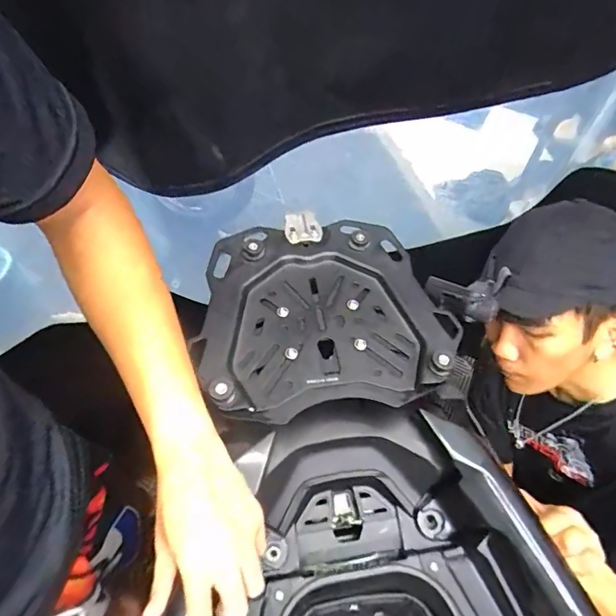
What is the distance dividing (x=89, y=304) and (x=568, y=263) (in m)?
0.565

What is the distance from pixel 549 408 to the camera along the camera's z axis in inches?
29.09

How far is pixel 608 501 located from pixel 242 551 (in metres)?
0.623

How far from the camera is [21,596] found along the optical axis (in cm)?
42.4

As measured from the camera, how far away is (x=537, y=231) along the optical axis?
60.8cm

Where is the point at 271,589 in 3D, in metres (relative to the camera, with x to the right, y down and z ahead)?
(-0.036, 0.277, 0.450)

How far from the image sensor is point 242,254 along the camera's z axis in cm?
56.5

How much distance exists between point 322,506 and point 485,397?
0.471 m

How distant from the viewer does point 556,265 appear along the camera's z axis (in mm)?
604

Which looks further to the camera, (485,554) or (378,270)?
(378,270)

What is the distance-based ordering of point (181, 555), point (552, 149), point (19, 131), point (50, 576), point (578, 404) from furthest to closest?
point (552, 149)
point (578, 404)
point (50, 576)
point (181, 555)
point (19, 131)

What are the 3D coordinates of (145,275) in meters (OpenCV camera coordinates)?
(-0.139, -0.028, 0.403)

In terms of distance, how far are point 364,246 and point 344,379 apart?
0.183m

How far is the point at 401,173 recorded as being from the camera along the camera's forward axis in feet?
7.665

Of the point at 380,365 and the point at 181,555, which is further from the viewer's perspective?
the point at 380,365

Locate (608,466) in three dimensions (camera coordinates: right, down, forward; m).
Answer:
(0.465, 0.246, 0.701)

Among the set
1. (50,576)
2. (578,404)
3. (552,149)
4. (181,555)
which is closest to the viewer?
(181,555)

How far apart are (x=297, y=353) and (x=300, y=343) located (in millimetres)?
15

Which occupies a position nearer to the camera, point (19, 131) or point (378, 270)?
point (19, 131)

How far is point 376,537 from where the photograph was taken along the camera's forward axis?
49.7cm

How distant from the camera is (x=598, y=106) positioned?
1.239 m

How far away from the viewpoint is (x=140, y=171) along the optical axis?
1.958ft

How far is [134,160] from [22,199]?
0.297 metres
